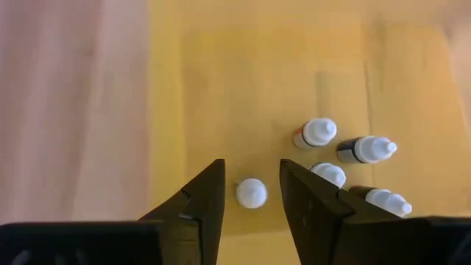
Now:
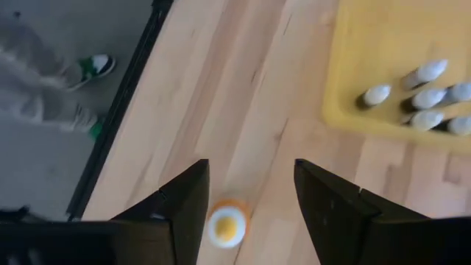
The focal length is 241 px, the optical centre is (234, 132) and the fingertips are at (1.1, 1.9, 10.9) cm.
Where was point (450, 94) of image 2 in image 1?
[356, 153]
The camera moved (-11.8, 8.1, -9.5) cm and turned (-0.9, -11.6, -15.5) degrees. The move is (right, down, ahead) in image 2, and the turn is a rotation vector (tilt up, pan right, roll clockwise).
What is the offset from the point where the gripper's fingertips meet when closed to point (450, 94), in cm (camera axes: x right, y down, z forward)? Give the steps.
Match in image 1: (356, 153)
Lens distortion: small
Corrected for the turn = (356, 153) rotated by (0.9, 11.6, 15.5) degrees = (413, 195)
Disparity in y = 195 - 94 = 101 px
Pixels from centre = 195 - 132 = 63 px
Depth = (focal length * move down - pixels from centre * move ahead) / disparity = (241 * 8.1 - 63 * (-9.5)) / 101 = (1952.1 - (-598.5)) / 101 = 2550.6 / 101 = 25.3 cm
Right of the camera ~ 23.0 cm
Down from the camera ~ -4.0 cm
From the fingertips = (right, down, depth) - fingertips = (23.0, -4.0, 25.3) - (1.1, 1.9, 10.9) = (21.9, -5.9, 14.4) cm
Would the fingertips close on that exact spot? no
